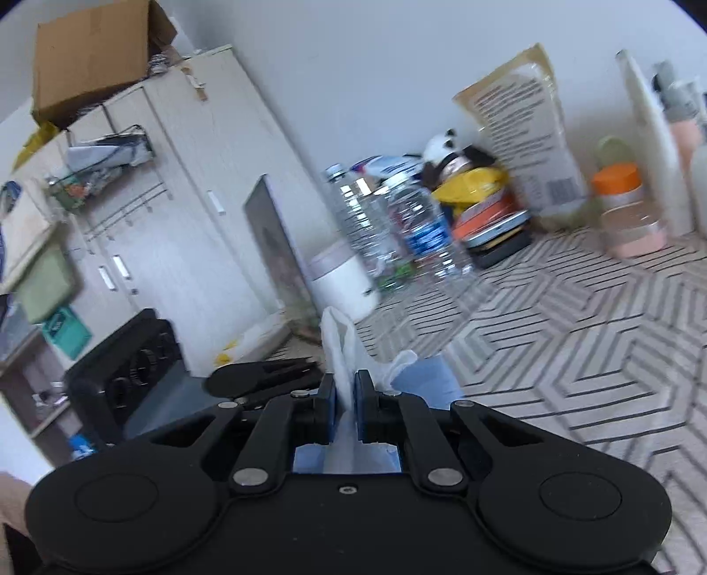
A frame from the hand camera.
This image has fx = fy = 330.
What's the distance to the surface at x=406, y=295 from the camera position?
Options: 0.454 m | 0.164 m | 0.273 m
0.454 m
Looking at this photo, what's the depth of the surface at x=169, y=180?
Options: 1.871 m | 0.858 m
0.858 m
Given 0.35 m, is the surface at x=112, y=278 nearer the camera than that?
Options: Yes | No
No
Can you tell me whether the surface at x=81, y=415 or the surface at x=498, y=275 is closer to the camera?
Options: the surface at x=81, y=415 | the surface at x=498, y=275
the surface at x=81, y=415
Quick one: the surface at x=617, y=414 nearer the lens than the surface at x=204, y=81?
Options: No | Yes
Yes
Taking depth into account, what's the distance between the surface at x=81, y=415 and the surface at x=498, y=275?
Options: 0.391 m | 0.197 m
0.391 m
